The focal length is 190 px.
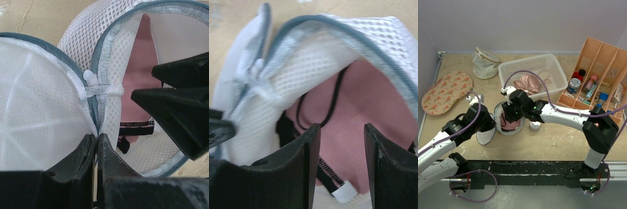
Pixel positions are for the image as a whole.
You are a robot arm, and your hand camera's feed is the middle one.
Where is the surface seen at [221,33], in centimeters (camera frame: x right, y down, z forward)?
(-12.7, -10.0, 28.7)

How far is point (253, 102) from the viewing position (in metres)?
0.13

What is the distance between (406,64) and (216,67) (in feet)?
0.92

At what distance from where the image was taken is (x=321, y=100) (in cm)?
19.4

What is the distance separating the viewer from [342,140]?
186 millimetres

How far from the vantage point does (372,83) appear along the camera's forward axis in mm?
177

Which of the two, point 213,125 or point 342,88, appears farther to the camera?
point 342,88

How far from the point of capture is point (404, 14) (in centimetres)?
19.2

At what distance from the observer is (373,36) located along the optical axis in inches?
3.76

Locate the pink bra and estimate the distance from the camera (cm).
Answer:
(364,109), 18.2 cm

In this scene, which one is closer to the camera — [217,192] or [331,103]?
[217,192]

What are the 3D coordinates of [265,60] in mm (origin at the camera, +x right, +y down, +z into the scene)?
(-31, -29, 132)

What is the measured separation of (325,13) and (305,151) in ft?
0.61

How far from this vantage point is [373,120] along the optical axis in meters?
0.18

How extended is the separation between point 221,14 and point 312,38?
22.8 cm

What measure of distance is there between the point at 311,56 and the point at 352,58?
0.03 m

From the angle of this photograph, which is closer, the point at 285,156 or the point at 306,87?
the point at 285,156

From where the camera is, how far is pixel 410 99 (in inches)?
3.52
